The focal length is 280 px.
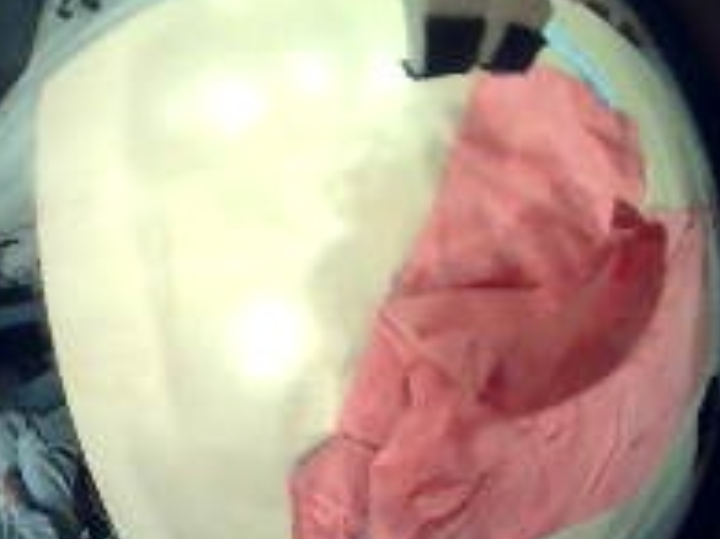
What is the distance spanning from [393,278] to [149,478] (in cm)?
28.3

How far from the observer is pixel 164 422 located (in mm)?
161

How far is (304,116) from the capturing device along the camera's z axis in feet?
0.52

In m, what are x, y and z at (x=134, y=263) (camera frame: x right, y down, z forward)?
(-0.160, -0.009, 0.156)

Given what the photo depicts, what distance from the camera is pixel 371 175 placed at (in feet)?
0.53

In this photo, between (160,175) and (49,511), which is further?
(49,511)

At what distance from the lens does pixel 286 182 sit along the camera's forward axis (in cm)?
15.8

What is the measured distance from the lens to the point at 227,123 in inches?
6.12

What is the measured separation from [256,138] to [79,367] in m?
0.27

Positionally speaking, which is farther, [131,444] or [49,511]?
[49,511]

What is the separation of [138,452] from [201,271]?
0.642 ft

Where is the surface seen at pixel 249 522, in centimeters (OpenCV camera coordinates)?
(-7.2, 22.0, 16.7)

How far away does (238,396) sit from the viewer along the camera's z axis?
0.16m

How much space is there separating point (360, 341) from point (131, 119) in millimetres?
235

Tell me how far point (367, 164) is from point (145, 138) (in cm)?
15.9

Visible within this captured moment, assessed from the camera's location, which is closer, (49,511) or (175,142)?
(175,142)

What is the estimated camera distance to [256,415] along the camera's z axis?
0.536 ft

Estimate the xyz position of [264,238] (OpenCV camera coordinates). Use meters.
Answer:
(-0.055, -0.020, 0.159)

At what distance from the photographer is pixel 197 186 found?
0.16 m

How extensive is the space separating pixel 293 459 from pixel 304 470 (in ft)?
0.04

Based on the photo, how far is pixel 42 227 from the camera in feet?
0.49
